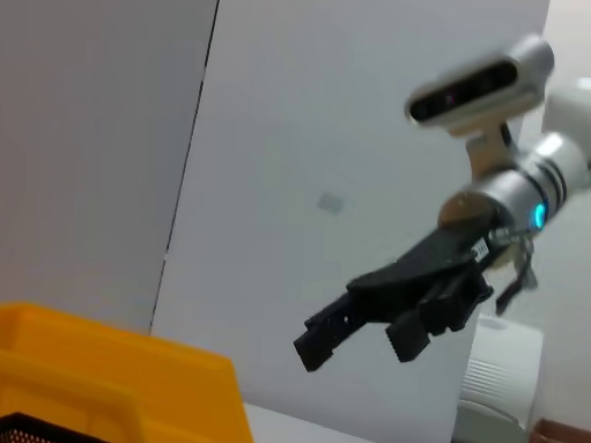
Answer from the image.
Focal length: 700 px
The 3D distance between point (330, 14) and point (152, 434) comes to 58.1 cm.
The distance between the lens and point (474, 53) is 84.7 cm.
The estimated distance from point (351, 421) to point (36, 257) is 41.7 cm.
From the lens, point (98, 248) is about 77.0 cm away.
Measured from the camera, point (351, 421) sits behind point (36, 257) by 18.1 cm.
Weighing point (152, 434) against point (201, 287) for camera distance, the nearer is point (152, 434).
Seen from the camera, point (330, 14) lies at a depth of 89.6 cm.
